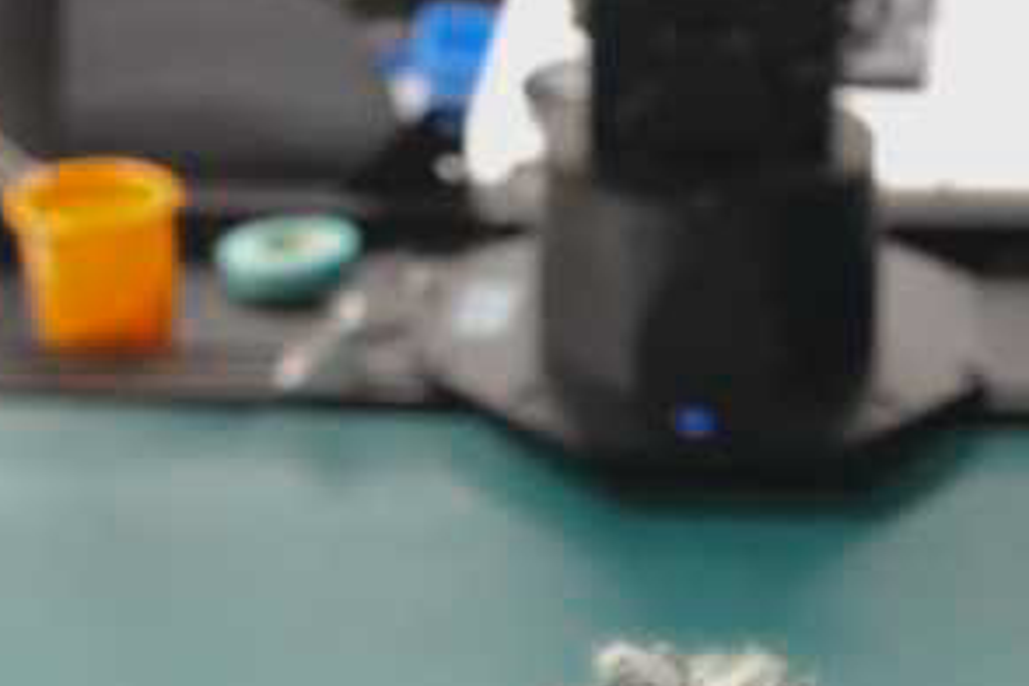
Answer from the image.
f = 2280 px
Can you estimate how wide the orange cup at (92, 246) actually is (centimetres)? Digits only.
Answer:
5.8
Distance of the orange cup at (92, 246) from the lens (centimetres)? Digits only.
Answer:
83.7
